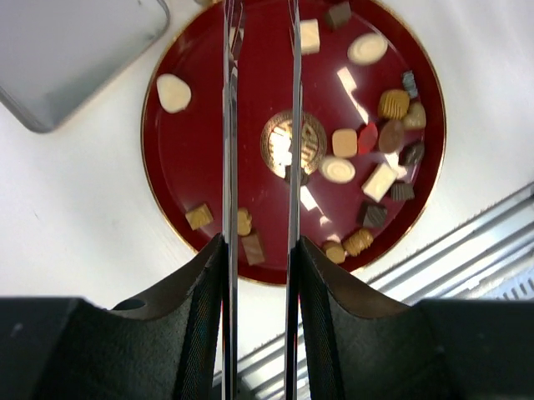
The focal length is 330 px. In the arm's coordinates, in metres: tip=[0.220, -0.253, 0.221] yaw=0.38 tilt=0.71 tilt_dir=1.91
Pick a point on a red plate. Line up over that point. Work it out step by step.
Red plate: at (182, 142)
Going straight down, the gripper lands at: (256, 186)
Offset right in the picture ≈ -0.076 m
Offset up in the picture ≈ 0.047 m
Picture right, in the arm's axes = (cos(yaw), sin(yaw)) = (cos(0.38), sin(0.38)) = (0.929, 0.371)
Picture up, in the arm's axes = (-sin(yaw), cos(yaw)) = (-0.371, 0.929)
Move = offset right · picture right + offset up · picture up = -0.076 · (0.929, 0.371) + 0.047 · (-0.371, 0.929) = (-0.088, 0.015) m
New position = tip + move = (0.220, -0.253) + (-0.088, 0.015) = (0.132, -0.238) m
Distance to move = √((-0.088)² + 0.015²) = 0.089 m
Lined up to begin with (within 0.02 m)? 0.089 ≥ 0.02, so no
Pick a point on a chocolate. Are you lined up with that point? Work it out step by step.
Chocolate: at (392, 132)
Going straight down, the gripper lands at: (256, 186)
Offset right in the picture ≈ 0.138 m
Offset up in the picture ≈ 0.056 m
Picture right, in the arm's axes = (cos(yaw), sin(yaw)) = (cos(0.38), sin(0.38)) = (0.929, 0.371)
Picture up, in the arm's axes = (-sin(yaw), cos(yaw)) = (-0.371, 0.929)
Move = offset right · picture right + offset up · picture up = 0.138 · (0.929, 0.371) + 0.056 · (-0.371, 0.929) = (0.107, 0.103) m
New position = tip + move = (0.220, -0.253) + (0.107, 0.103) = (0.327, -0.150) m
Distance to move = √(0.107² + 0.103²) = 0.149 m
Lined up (within 0.02 m)? 0.149 ≥ 0.02, so no
